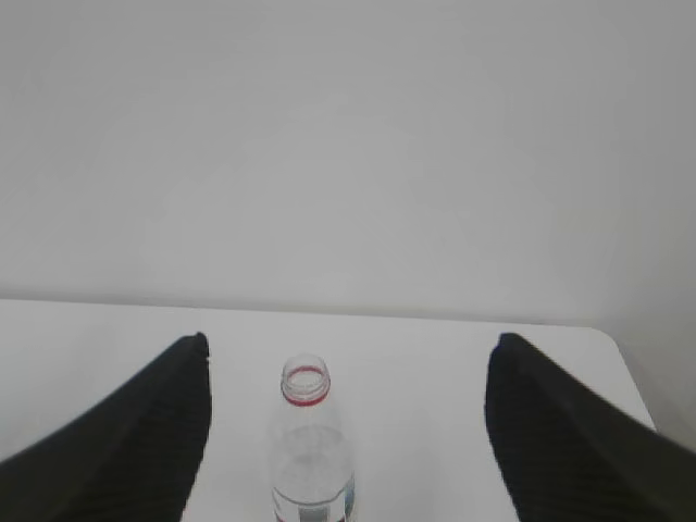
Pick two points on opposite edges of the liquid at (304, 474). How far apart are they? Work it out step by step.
True span ~ 5.4 cm
Endpoints: (274, 474), (352, 474)
Span in pixels = 352 - 274 = 78 px
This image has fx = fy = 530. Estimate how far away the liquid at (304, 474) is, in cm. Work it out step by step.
Distance = focal length * true span / span in pixels = 530 * 5.4 / 78 = 36.7 cm
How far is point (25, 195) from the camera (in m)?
0.64
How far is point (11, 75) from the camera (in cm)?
54.5
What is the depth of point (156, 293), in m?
0.72
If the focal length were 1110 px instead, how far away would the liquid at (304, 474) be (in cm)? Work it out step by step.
Distance = focal length * true span / span in pixels = 1110 * 5.4 / 78 = 76.8 cm
